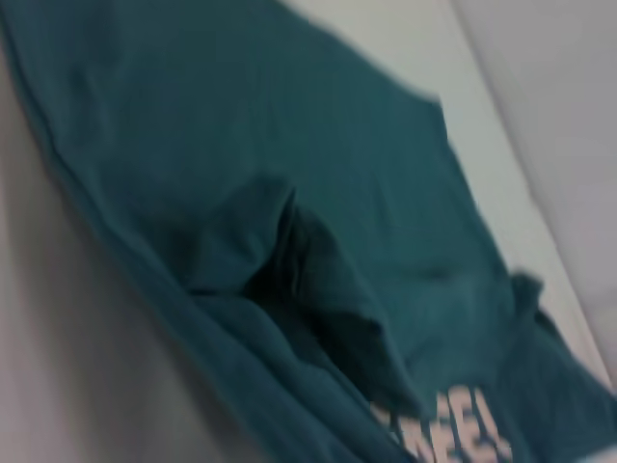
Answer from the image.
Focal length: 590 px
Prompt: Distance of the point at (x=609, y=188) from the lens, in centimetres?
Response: 82.9 cm or so.

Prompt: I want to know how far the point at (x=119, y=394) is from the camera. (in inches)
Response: Around 9.0 in.

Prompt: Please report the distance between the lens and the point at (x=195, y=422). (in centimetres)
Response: Depth: 24.9 cm.

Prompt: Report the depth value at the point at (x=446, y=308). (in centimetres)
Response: It's about 47.6 cm away.

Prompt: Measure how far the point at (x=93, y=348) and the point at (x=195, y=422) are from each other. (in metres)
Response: approx 0.055 m

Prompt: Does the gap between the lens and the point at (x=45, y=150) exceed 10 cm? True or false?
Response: true

